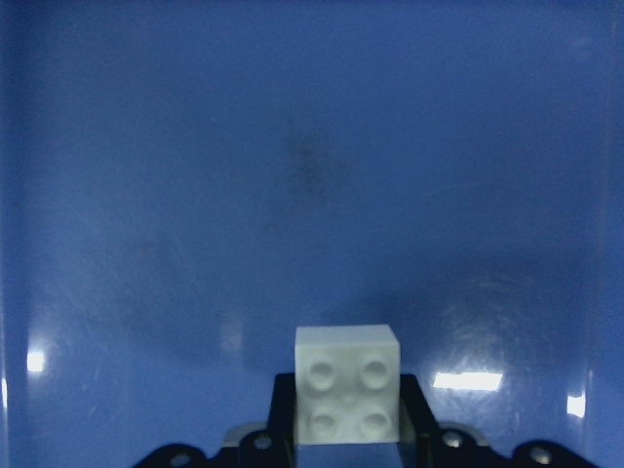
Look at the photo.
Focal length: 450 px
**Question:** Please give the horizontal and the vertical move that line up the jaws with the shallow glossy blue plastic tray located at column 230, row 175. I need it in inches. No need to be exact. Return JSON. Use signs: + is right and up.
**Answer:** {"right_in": -2, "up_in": 3}

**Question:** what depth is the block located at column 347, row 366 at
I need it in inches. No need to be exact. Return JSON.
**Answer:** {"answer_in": 6}

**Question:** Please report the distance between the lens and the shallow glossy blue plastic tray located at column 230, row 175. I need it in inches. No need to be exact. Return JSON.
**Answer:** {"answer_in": 6}

